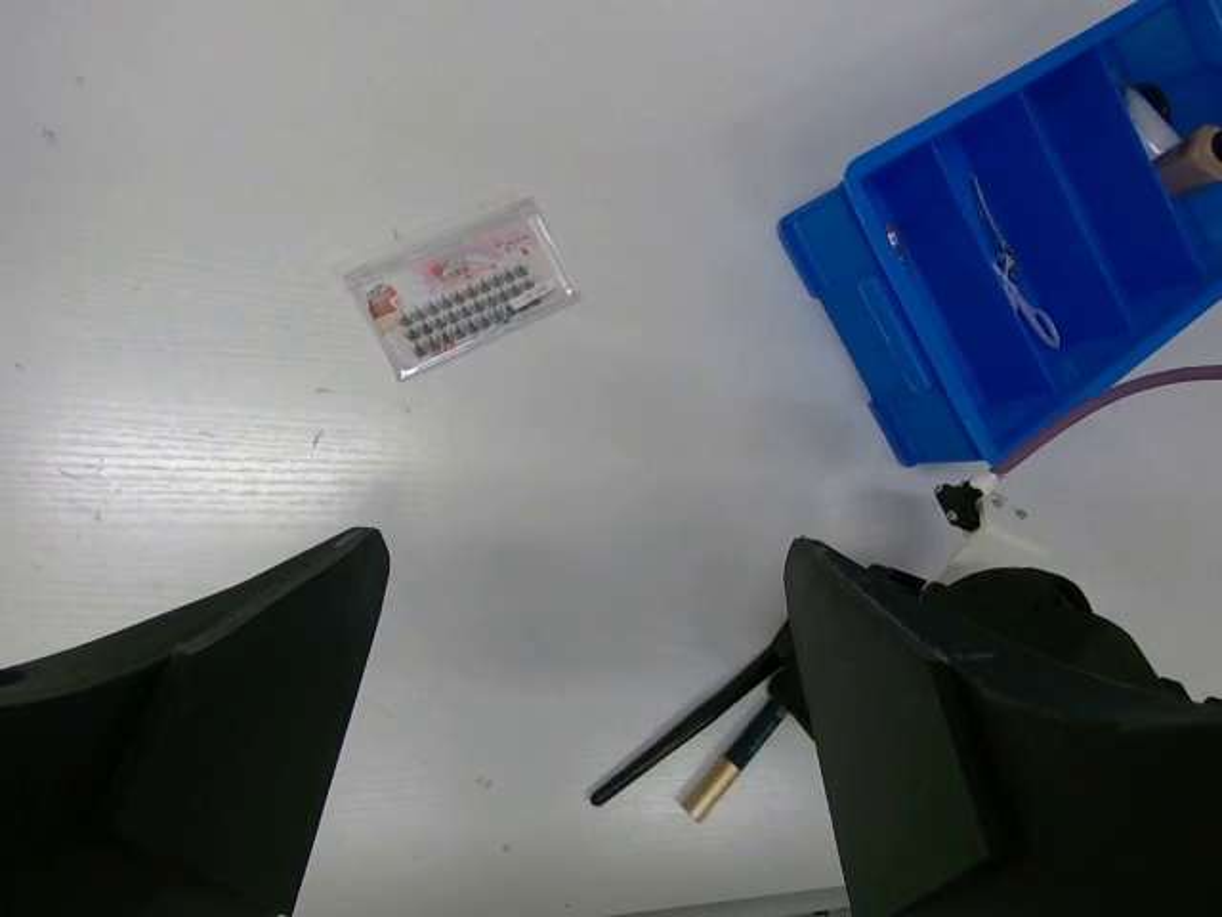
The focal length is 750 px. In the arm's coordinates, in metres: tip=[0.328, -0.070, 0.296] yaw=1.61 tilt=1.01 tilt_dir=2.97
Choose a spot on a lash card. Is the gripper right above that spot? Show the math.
Lash card: pixel (463, 287)
Where the gripper would land: (441, 538)
Gap right in the picture ≈ 0.008 m
Gap up in the picture ≈ 0.143 m
Picture right, in the arm's axes = (cos(yaw), sin(yaw)) = (cos(1.61), sin(1.61)) = (-0.039, 0.999)
Picture up, in the arm's axes = (-sin(yaw), cos(yaw)) = (-0.999, -0.039)
Move = gap right · picture right + gap up · picture up = 0.008 · (-0.039, 0.999) + 0.143 · (-0.999, -0.039) = (-0.143, 0.002) m
New position = tip + move = (0.328, -0.070) + (-0.143, 0.002) = (0.185, -0.068) m
Length of the move = √((-0.143)² + 0.002²) = 0.143 m
Lined up (within 0.02 m)? 0.143 ≥ 0.02, so no
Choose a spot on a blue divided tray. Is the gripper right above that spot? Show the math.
Blue divided tray: pixel (869, 287)
Where the gripper would land: (441, 538)
Gap right in the picture ≈ 0.234 m
Gap up in the picture ≈ 0.149 m
Picture right, in the arm's axes = (cos(yaw), sin(yaw)) = (cos(1.61), sin(1.61)) = (-0.039, 0.999)
Picture up, in the arm's axes = (-sin(yaw), cos(yaw)) = (-0.999, -0.039)
Move = gap right · picture right + gap up · picture up = 0.234 · (-0.039, 0.999) + 0.149 · (-0.999, -0.039) = (-0.158, 0.228) m
New position = tip + move = (0.328, -0.070) + (-0.158, 0.228) = (0.170, 0.158) m
Length of the move = √((-0.158)² + 0.228²) = 0.277 m
Lined up (within 0.02 m)? 0.277 ≥ 0.02, so no
